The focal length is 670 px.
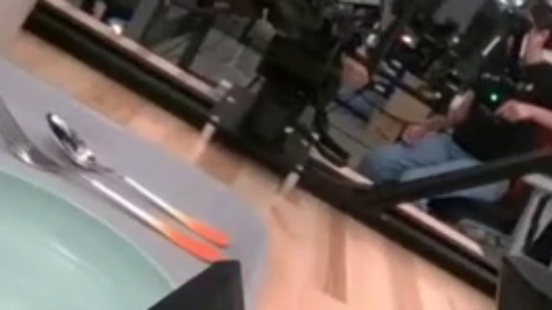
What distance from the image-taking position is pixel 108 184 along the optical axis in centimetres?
52.7

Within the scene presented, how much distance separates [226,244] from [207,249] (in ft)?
0.075

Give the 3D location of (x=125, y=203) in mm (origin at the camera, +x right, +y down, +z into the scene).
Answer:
(-113, 37, 509)

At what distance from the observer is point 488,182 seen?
758 millimetres

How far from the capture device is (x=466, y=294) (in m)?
0.752

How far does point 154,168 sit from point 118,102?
0.173 m

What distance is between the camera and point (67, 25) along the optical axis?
779mm

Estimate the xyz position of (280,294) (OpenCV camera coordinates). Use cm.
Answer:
(0.4, 10.9, 52.1)

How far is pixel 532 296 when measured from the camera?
90 mm

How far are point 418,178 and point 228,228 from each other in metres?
0.308

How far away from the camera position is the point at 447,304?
0.697m

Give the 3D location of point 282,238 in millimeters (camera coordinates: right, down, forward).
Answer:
(7, 77, 618)

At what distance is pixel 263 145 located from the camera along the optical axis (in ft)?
2.517

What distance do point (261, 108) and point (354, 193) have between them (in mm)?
146

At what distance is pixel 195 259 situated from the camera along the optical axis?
1.634ft

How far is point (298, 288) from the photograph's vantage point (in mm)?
549
